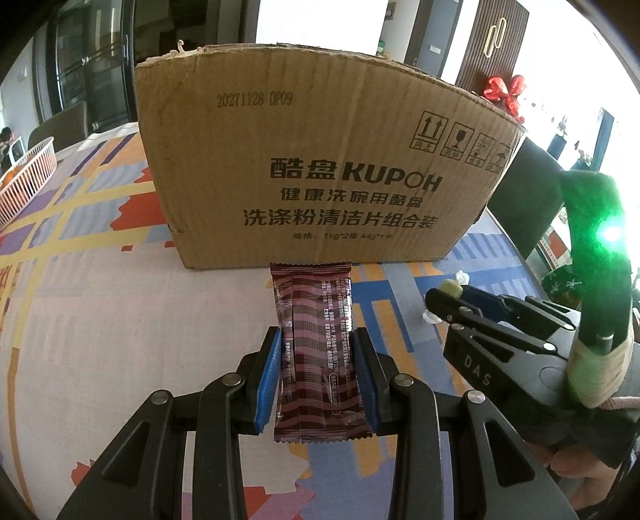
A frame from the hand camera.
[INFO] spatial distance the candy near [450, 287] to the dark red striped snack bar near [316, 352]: 123 mm.
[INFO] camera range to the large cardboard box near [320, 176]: 122 mm.
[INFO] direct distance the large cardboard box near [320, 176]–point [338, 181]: 11 mm.
